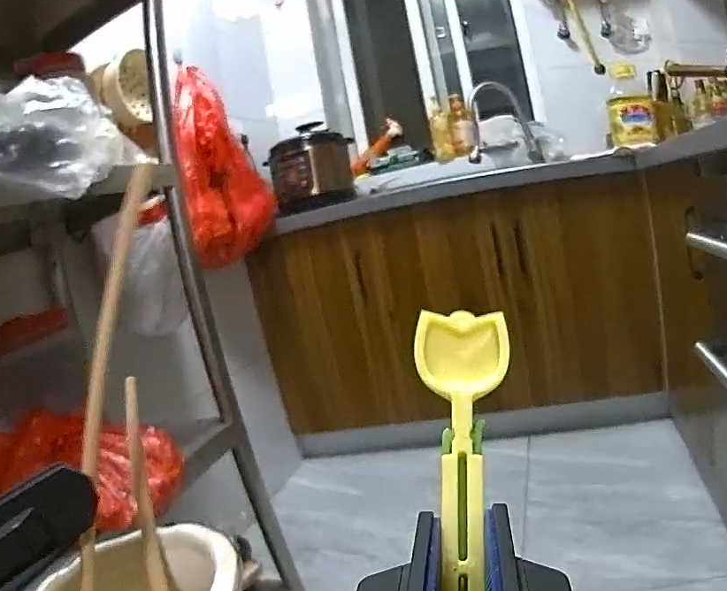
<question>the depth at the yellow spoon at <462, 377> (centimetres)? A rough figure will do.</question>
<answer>15 centimetres.</answer>
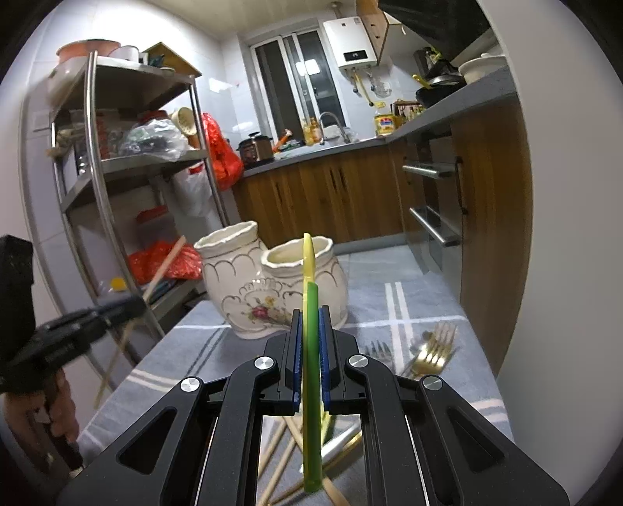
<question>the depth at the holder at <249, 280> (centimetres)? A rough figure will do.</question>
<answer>25 centimetres.</answer>
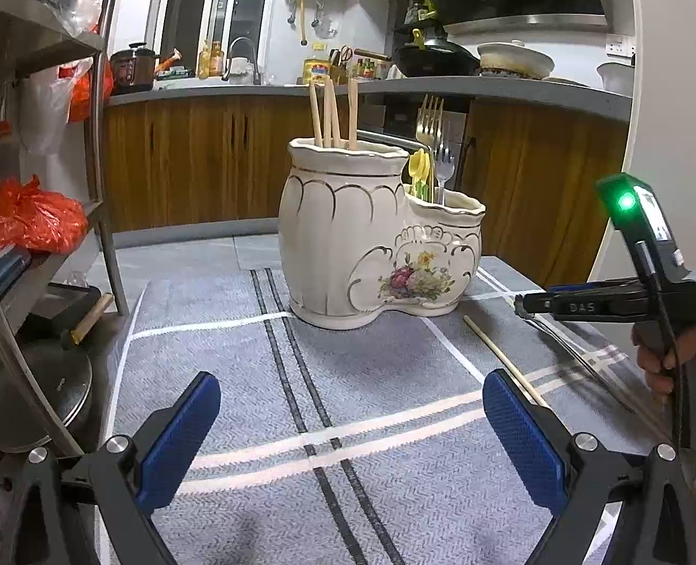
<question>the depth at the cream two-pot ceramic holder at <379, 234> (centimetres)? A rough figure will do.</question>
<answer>21 centimetres.</answer>
